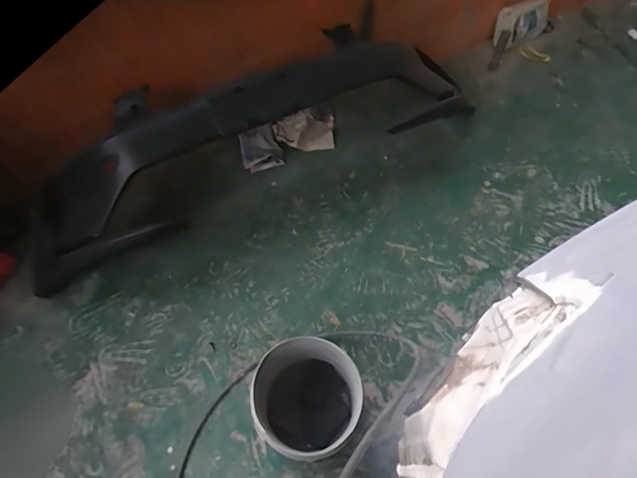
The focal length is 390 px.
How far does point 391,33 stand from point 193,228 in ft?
4.080

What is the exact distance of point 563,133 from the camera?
6.050 feet

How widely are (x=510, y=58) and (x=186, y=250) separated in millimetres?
1942

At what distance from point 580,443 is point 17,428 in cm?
152.8

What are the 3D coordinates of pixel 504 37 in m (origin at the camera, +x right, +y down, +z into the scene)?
(0.908, -0.984, 1.900)

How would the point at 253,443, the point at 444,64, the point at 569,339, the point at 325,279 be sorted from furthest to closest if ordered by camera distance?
the point at 444,64 > the point at 325,279 > the point at 253,443 > the point at 569,339

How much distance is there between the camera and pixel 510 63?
2100 millimetres

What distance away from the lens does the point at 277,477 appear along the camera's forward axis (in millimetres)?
1155

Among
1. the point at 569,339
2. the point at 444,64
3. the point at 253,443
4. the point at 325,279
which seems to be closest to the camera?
the point at 569,339

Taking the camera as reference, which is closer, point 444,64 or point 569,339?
point 569,339

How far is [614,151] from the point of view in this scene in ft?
5.732

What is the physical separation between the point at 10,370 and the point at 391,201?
149.6cm

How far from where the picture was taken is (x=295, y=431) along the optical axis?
1.085 m

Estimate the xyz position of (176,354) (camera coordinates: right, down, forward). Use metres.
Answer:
(-0.487, 0.396, 1.338)

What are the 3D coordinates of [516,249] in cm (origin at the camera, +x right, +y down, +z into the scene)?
(78.2, 4.0, 153.6)

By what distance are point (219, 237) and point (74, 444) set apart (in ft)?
2.659

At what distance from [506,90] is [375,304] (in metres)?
1.439

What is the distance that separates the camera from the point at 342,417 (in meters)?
1.106

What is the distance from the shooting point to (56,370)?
130.0cm

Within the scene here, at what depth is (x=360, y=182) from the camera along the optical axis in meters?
1.700

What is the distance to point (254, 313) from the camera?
141.7 centimetres

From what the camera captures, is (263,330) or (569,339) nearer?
(569,339)
